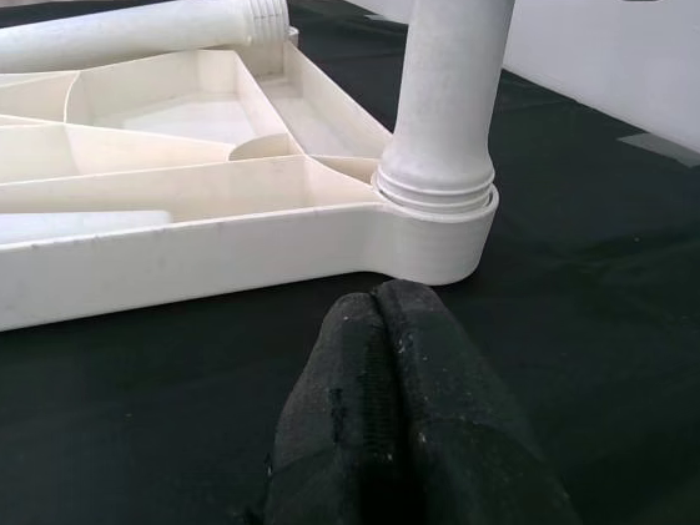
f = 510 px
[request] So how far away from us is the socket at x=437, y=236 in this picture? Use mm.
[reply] The camera sees the socket at x=437, y=236 at a depth of 216mm.
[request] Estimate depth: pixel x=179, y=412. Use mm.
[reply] The camera is separated from pixel x=179, y=412 by 167mm.
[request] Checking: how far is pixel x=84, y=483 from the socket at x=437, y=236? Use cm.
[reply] The real-world distance between pixel x=84, y=483 and the socket at x=437, y=236 is approximately 15.4cm.
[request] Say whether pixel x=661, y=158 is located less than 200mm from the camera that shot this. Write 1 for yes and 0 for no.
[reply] 0
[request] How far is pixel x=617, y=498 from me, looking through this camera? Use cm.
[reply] Pixel x=617, y=498 sits 15.9cm from the camera.
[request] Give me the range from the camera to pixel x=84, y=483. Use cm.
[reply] From the viewpoint of this photo, pixel x=84, y=483 is 14.9cm away.
